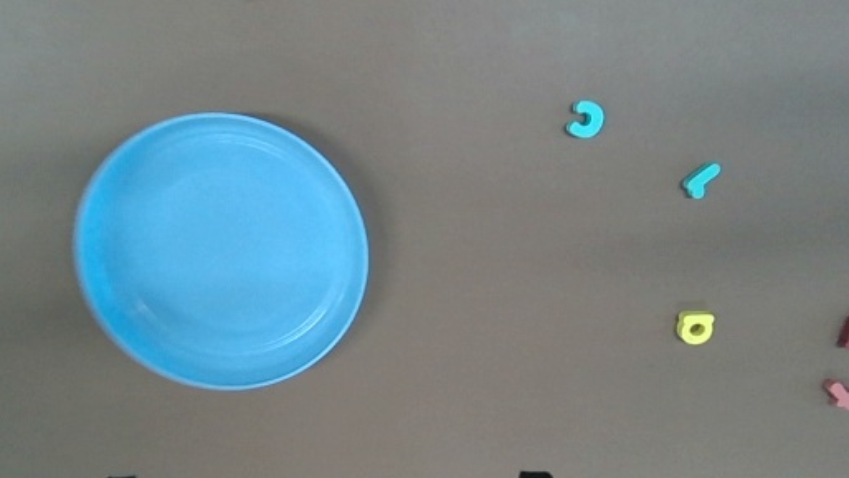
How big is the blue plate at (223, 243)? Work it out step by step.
Real size ~ 19.9 cm
Edges: (75, 251), (367, 251)
Size in pixels = 367 - 75 = 292 px
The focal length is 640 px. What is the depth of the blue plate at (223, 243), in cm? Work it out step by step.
Distance from the camera = focal length * real size / size in pixels = 640 * 19.9 / 292 = 43.6 cm
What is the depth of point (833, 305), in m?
0.497
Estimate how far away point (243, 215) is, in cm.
45.3
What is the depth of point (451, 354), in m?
0.494
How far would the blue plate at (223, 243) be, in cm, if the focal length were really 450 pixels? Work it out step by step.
Distance from the camera = focal length * real size / size in pixels = 450 * 19.9 / 292 = 30.7 cm
